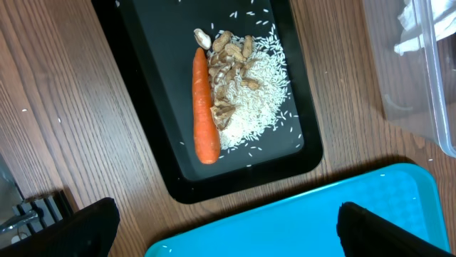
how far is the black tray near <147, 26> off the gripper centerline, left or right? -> 4 in left
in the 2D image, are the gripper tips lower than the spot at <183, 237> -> no
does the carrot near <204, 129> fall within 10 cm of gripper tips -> no
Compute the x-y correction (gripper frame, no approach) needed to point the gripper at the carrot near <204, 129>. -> 1 in left / 2 in down
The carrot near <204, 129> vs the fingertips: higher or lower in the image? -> higher
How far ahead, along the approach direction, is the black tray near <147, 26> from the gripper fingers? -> 9 in
